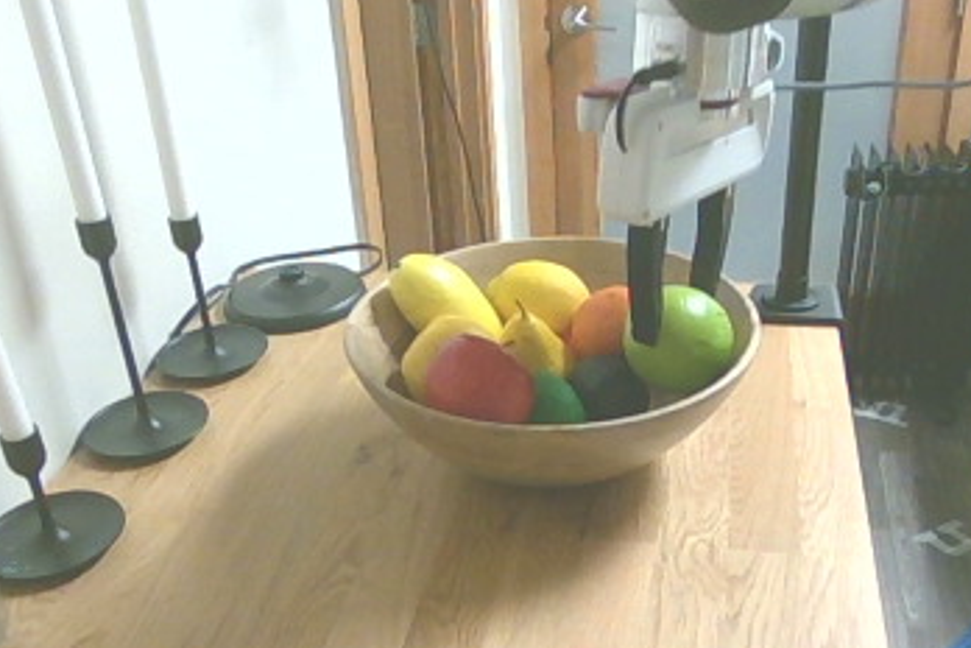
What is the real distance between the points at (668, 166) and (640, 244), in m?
0.061
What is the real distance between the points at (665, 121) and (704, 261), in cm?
17.1
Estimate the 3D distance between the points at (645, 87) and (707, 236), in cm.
16.7
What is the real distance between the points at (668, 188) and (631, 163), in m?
0.040
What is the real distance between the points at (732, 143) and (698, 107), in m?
0.070
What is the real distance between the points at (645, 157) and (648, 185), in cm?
1.8
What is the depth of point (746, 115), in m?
0.792
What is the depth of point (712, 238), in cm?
82.0
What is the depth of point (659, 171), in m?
0.695
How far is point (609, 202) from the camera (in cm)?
69.9
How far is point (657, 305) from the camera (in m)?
0.761
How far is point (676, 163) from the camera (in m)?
0.712
